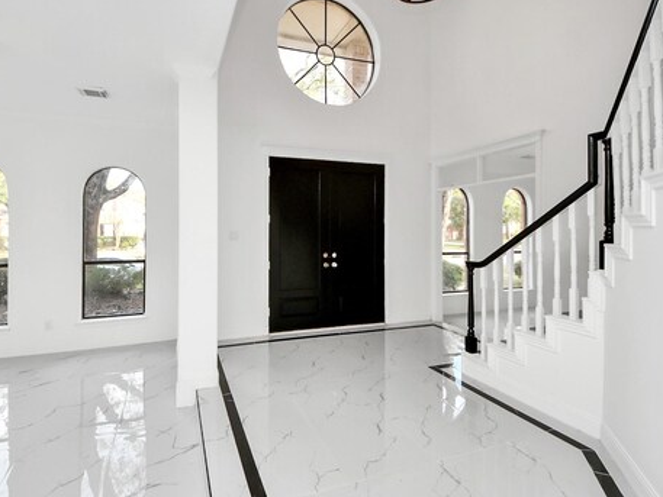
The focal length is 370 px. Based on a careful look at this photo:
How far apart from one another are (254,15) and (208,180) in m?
2.70

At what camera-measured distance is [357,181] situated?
5.05 meters

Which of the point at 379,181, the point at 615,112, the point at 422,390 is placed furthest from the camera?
the point at 379,181

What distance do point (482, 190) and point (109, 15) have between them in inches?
228

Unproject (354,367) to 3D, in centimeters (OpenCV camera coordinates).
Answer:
(19, 114, 372)

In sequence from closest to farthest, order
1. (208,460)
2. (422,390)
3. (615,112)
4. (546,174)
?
(208,460), (615,112), (422,390), (546,174)

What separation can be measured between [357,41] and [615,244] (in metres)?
4.21

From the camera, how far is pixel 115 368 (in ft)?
11.9

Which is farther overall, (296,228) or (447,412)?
(296,228)

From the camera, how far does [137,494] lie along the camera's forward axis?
1.98 m

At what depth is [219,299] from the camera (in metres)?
4.33

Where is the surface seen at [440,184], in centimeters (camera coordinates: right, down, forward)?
(152, -94, 550)

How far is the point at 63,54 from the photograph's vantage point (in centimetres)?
252

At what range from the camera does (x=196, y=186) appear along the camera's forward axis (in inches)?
116

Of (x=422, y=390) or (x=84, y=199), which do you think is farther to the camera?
(x=84, y=199)

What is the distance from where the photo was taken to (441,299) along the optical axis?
560 cm

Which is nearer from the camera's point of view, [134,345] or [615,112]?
[615,112]

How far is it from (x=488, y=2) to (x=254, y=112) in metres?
3.14

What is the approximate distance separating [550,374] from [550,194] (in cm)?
200

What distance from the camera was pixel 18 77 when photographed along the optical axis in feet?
9.41

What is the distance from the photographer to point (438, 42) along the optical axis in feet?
17.4

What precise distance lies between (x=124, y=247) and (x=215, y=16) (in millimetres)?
3256

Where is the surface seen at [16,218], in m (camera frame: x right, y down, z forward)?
(-3.62, -0.35, 3.77)
